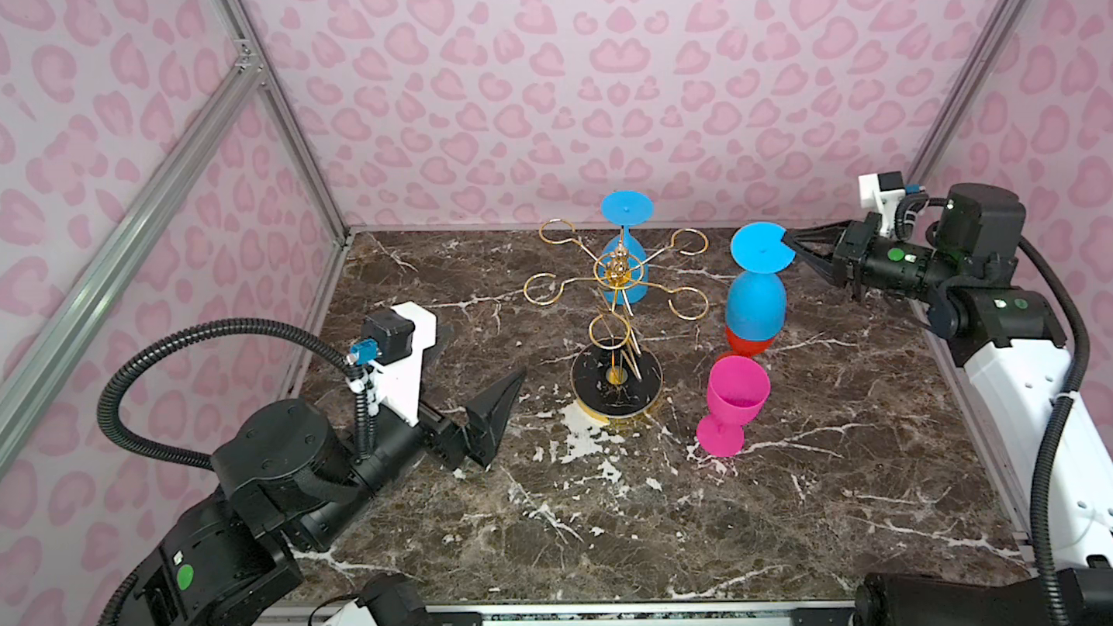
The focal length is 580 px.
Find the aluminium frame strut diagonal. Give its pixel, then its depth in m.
(7, 416), 0.532 m
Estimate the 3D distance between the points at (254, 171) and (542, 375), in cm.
59.8
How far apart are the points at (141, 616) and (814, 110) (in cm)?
112.1
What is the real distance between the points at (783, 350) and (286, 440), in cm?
85.7
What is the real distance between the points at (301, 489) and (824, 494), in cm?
76.3
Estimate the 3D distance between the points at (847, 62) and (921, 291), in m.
0.56
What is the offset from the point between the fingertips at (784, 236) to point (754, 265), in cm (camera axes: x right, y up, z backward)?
-3.9, -3.5, 0.9
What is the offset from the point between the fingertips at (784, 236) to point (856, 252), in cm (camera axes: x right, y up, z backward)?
4.2, -2.3, 9.7
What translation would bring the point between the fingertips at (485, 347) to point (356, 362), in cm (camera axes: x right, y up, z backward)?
-6.6, 0.7, 13.8
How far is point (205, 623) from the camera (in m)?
0.38
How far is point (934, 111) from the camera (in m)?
1.06
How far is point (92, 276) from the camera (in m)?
0.64
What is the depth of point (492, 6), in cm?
92.1
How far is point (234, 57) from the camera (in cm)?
91.7
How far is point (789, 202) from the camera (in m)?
1.22
